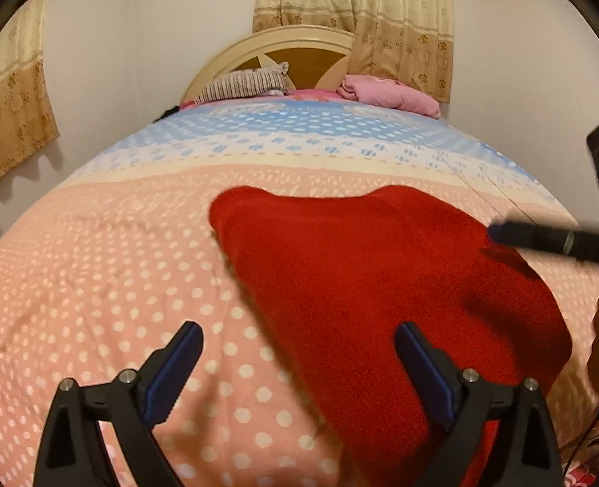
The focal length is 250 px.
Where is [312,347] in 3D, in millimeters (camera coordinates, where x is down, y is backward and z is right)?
(50, -113, 6)

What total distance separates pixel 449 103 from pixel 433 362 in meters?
2.151

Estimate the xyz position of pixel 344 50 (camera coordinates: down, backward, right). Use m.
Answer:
(-1.328, -1.308, 0.314)

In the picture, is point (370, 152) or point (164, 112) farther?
point (164, 112)

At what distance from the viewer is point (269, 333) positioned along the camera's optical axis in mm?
156

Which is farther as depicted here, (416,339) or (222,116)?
(222,116)

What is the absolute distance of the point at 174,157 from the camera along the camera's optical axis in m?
0.442

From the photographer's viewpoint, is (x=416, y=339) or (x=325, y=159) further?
(x=325, y=159)

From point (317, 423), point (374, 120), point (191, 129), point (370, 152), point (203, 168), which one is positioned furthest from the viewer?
point (374, 120)

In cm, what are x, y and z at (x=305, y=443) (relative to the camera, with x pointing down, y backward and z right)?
(10.6, -10.1, 0.4)

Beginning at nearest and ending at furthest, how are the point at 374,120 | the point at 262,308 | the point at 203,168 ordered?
the point at 262,308
the point at 203,168
the point at 374,120

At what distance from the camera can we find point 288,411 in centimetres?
11.6

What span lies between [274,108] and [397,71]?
1133 mm

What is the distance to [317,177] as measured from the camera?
34.3 centimetres

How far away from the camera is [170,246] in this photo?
217 mm

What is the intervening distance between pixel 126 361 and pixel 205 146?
0.468 metres

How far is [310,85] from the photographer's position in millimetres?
1492

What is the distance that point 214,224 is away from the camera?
0.705 feet

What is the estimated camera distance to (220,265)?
7.89 inches

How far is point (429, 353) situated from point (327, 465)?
3.28 inches

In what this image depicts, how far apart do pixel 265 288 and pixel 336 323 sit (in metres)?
0.050

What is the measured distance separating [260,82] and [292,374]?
1597 millimetres

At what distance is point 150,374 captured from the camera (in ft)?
0.208
